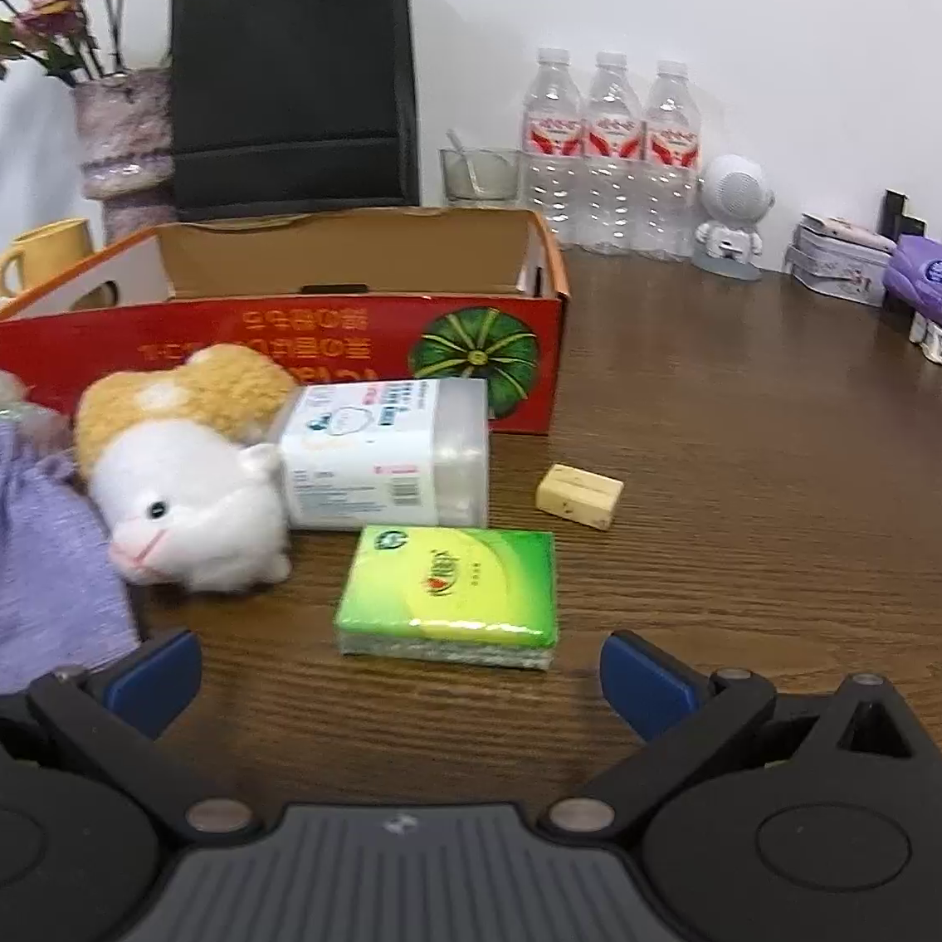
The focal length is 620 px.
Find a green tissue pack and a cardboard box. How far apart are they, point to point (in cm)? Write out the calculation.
Green tissue pack: at (427, 592), depth ~ 18.5 cm
Cardboard box: at (325, 314), depth ~ 27.0 cm
Gap across the image ~ 11.8 cm
Depth gap = 27.0 - 18.5 = 8.5 cm
Total distance = sqrt(gap across the image**2 + depth gap**2) = sqrt(11.8**2 + 8.5**2) = 14.5 cm
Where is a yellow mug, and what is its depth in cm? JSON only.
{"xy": [39, 255], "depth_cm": 54.5}
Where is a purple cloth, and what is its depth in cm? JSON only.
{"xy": [30, 599], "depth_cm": 19.4}
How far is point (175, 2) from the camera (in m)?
0.46
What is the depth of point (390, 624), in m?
0.18
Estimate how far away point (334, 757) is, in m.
0.16
